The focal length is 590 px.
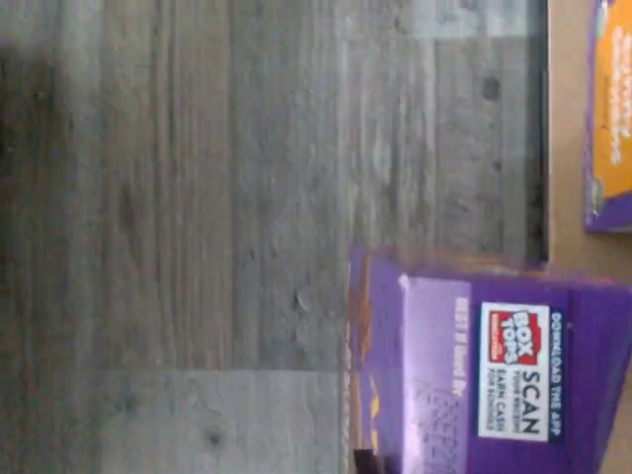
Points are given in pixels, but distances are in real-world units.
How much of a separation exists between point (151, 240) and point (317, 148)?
0.147 metres

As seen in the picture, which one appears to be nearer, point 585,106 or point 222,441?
point 585,106

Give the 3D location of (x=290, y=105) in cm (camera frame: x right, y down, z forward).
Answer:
(-2.6, -10.9, 45.5)

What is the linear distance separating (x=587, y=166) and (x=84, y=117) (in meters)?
0.366

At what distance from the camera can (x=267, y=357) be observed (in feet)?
1.490

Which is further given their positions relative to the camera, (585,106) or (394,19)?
(394,19)

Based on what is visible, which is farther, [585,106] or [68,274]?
[68,274]

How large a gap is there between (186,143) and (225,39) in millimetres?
86

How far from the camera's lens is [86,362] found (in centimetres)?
46.6

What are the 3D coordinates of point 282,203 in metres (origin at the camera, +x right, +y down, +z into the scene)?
(-0.032, -0.034, 0.455)

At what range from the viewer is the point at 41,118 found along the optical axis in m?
0.472

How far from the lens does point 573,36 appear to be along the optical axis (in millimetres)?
372

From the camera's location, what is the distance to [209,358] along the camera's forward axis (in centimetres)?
45.8

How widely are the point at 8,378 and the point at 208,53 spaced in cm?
29.9

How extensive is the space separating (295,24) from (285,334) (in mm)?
236

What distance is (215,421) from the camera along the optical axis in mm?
457

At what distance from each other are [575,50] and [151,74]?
30.4 cm

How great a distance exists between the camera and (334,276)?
451 millimetres

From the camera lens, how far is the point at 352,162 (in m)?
0.451

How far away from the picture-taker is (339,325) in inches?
17.70

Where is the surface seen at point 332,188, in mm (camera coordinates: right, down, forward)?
(6, -46, 452)
